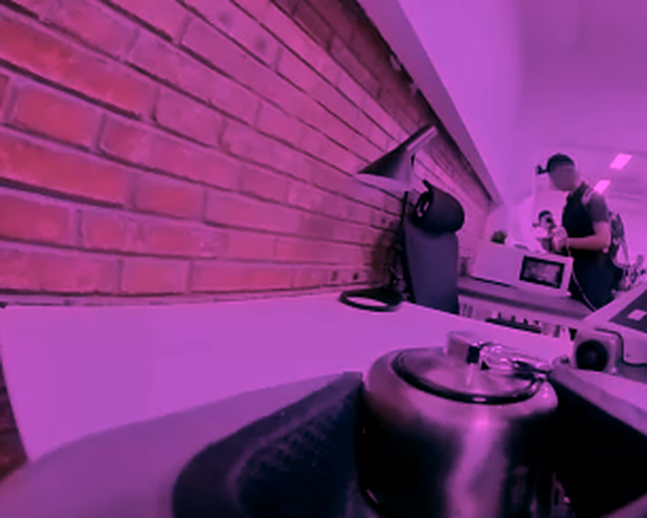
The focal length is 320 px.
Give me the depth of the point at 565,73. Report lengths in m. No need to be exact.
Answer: It's 1.9 meters away.
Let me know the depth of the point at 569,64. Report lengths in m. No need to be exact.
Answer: Around 1.9 meters.
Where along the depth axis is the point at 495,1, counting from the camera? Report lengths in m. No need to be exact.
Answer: It's 1.1 meters away.
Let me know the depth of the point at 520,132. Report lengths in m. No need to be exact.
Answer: Approximately 2.3 meters.
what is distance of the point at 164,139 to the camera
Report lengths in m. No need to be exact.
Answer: The depth is 0.5 meters.
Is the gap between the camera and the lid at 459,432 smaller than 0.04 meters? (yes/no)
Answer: no
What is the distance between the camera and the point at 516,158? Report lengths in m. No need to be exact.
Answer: I'd estimate 2.3 meters.
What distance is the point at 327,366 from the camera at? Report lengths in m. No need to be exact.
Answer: Depth: 0.4 meters.
